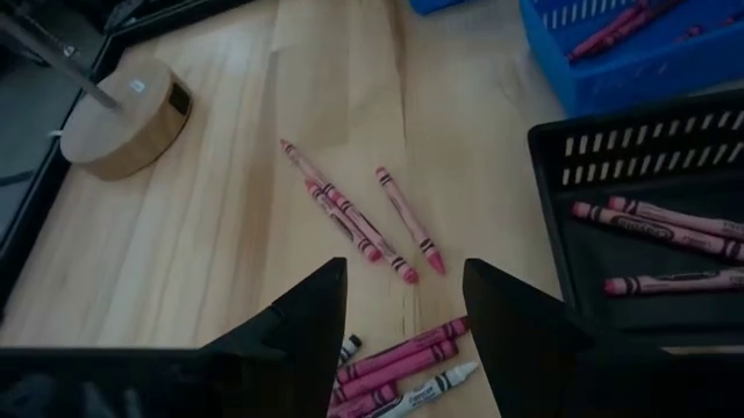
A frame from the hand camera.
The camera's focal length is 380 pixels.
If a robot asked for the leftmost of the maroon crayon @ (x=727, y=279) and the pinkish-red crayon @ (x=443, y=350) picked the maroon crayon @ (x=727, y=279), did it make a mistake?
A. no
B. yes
B.
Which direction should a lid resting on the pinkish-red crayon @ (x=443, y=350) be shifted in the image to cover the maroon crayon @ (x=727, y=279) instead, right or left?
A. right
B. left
A.
